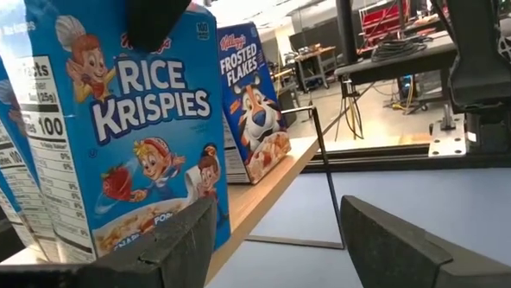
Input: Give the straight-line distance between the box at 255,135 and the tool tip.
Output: 12.5 cm
